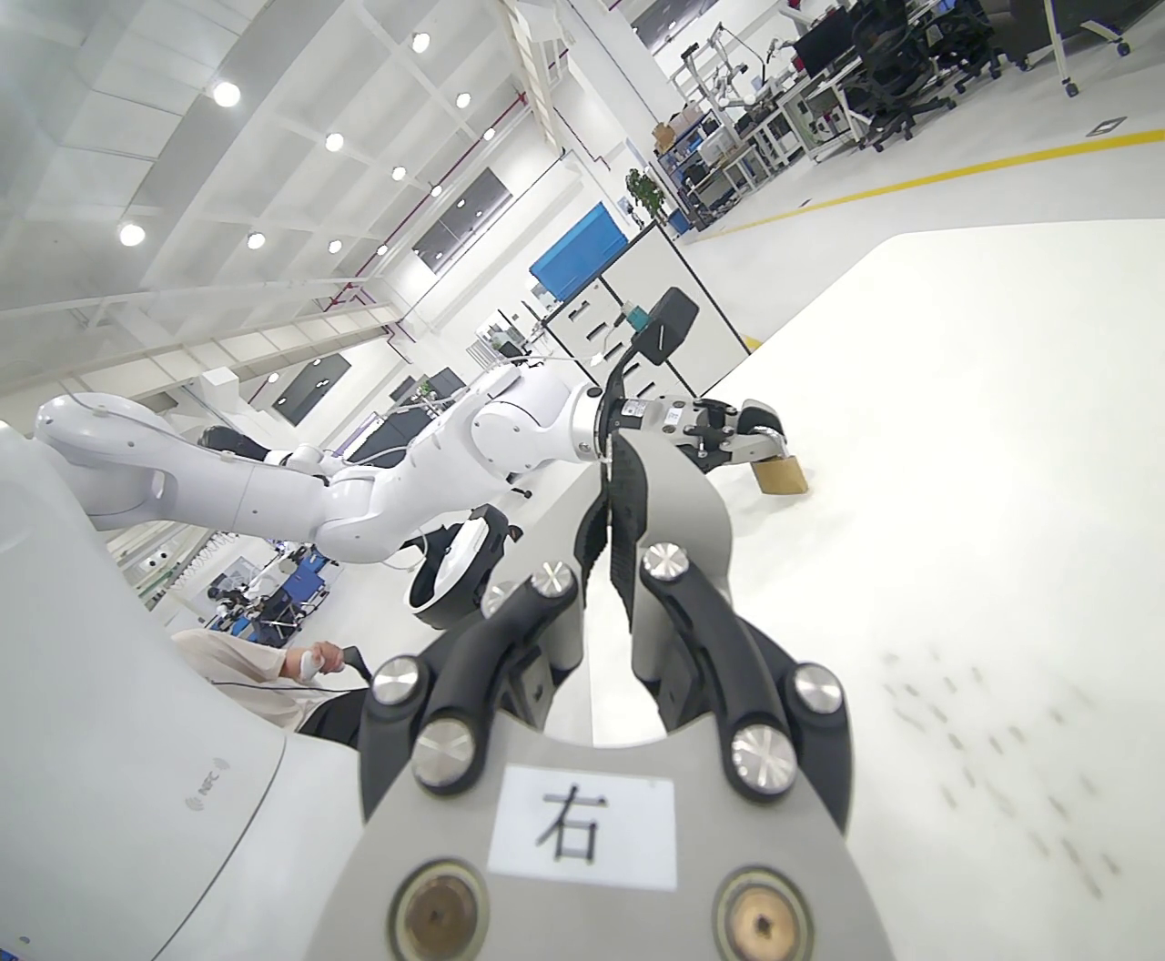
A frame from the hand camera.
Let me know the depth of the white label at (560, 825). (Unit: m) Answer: 0.050 metres
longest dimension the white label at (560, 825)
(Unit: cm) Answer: 2.2 centimetres
